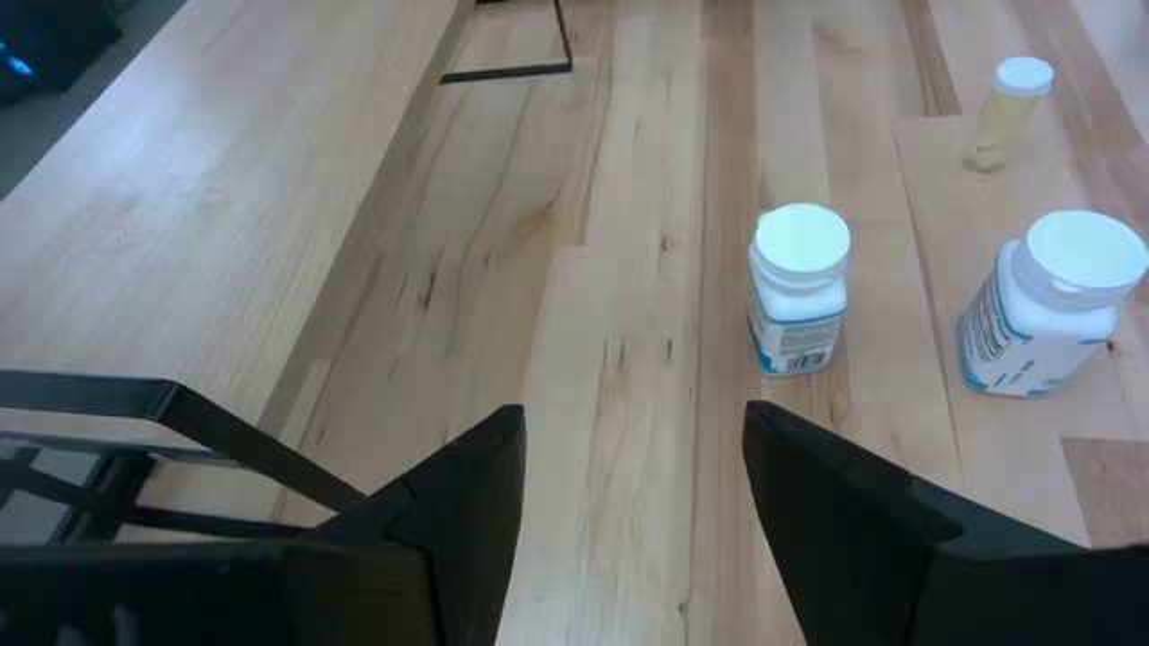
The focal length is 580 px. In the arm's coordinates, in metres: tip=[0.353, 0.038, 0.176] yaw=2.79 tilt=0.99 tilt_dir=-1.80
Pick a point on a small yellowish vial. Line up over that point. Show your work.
Small yellowish vial: at (1024, 78)
Going straight down, the gripper lands at: (680, 612)
Gap right in the image ≈ 0.207 m
Gap up in the image ≈ 0.238 m
Image right, in the arm's axes = (cos(yaw), sin(yaw)) = (cos(2.79), sin(2.79)) = (-0.939, 0.344)
Image up, in the arm's axes = (-sin(yaw), cos(yaw)) = (-0.344, -0.939)
Move = gap right × image right + gap up × image up = 0.207 × (-0.939, 0.344) + 0.238 × (-0.344, -0.939) = (-0.276, -0.152) m
Target = tip + move = (0.353, 0.038) + (-0.276, -0.152) = (0.077, -0.114) m
Length of the move = √((-0.276)² + (-0.152)²) = 0.315 m
Lined up to begin with (within 0.02 m)? 0.315 ≥ 0.02, so no
